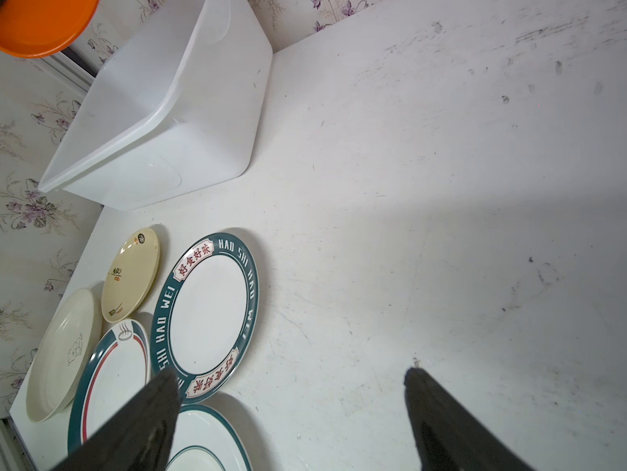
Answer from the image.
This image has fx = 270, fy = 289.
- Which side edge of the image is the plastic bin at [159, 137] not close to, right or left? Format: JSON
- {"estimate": "right"}
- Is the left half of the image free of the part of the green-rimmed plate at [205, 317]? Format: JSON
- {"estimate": "no"}
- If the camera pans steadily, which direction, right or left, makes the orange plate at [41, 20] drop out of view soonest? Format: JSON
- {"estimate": "right"}
